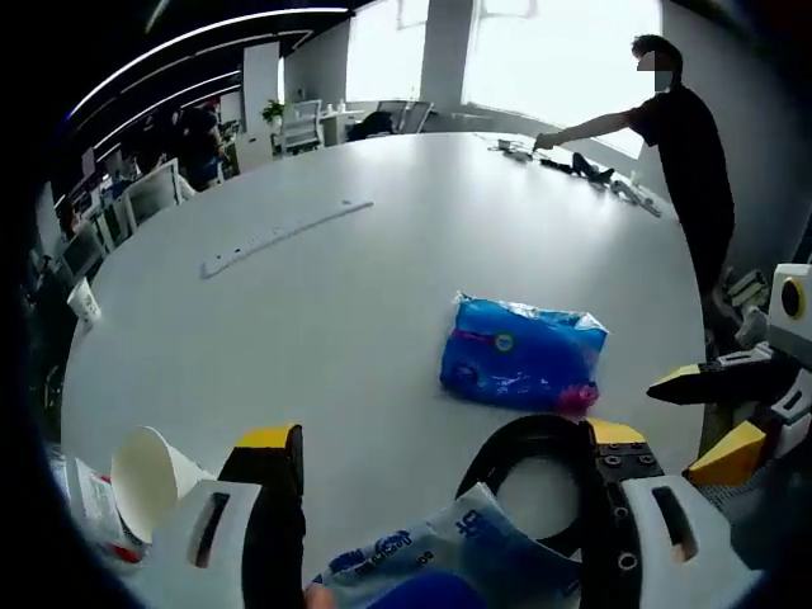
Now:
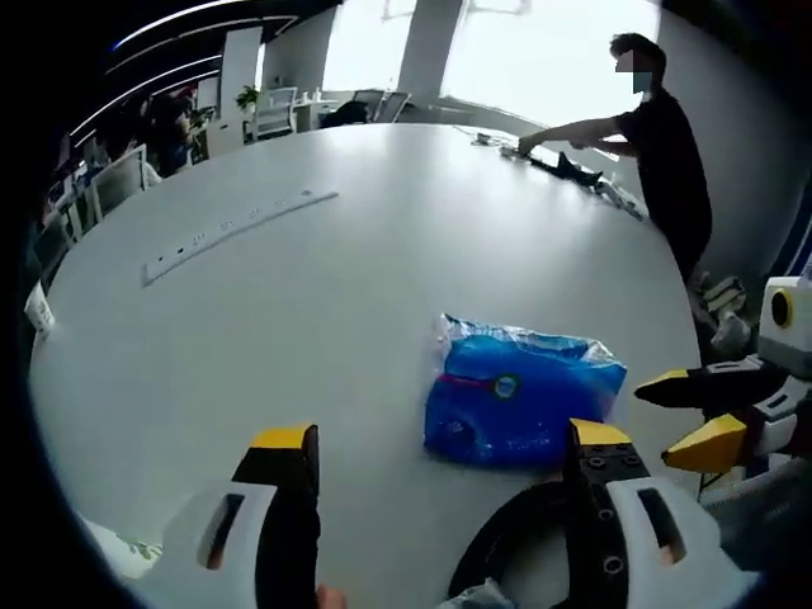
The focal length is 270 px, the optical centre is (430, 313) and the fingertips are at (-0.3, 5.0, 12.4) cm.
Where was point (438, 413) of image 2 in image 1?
[451, 359]
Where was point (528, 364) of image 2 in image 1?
[523, 325]
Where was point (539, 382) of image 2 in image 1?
[533, 340]
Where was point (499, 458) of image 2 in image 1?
[499, 396]
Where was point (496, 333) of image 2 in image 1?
[499, 302]
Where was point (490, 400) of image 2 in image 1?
[492, 351]
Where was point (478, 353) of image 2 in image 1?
[482, 314]
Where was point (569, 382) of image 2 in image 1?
[557, 341]
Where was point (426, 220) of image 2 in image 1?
[452, 222]
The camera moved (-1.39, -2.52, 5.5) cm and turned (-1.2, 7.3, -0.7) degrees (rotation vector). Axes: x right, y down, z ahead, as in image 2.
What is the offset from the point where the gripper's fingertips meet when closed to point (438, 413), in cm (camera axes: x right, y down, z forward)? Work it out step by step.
Same point in image 1: (451, 359)
Lens distortion: too large to triangulate
Estimated depth ≈ 14.2 cm
Right of the camera ≈ 0.4 cm
Down from the camera ≈ 5.6 cm
From the fingertips = (right, down, depth) − fingertips = (0.4, 5.6, 14.2) − (-0.3, 5.0, 12.4) = (0.7, 0.6, 1.8) cm
Would the fingertips close on that exact spot? no
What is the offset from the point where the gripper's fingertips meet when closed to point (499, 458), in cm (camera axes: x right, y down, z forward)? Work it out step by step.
Same point in image 1: (499, 396)
Lens distortion: too large to triangulate
Estimated depth ≈ 13.5 cm
Right of the camera ≈ 3.9 cm
Down from the camera ≈ 8.3 cm
From the fingertips = (right, down, depth) − fingertips = (3.9, 8.3, 13.5) − (-0.3, 5.0, 12.4) = (4.2, 3.3, 1.1) cm
Would the fingertips close on that exact spot? no
